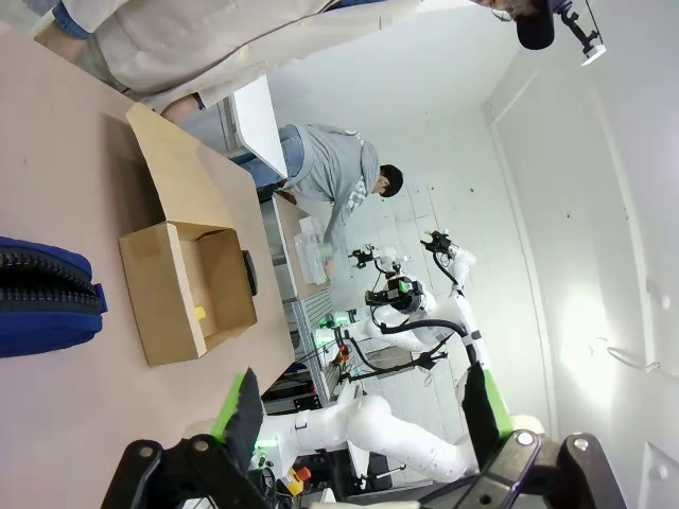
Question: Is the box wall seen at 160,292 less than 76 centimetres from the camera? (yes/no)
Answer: yes

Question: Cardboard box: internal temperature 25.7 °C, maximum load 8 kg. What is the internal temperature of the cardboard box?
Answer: The internal temperature of the cardboard box is 25.7 °C.

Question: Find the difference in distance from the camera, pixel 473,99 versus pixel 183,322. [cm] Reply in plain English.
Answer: 261.2 centimetres farther.

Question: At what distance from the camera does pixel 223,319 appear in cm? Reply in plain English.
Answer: Depth: 71.0 centimetres.

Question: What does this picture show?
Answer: It shows a sideways view from a gripper of a table with an open cardboard box and a blue zippered pouch, with people and white robot arms in the room.

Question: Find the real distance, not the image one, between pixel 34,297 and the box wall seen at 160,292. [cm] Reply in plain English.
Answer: Estimated: 24.4 centimetres.

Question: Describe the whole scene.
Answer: The view is turned on its side and shows a tabletop with an open brown cardboard box and a dark blue zippered pouch, with black and green gripper fingers at the edge. One person stands close to the table, and another in a grey hooded top leans over a surface farther back. White robot arms stand in a room with white walls.

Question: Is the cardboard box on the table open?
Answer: Yes, it is open.

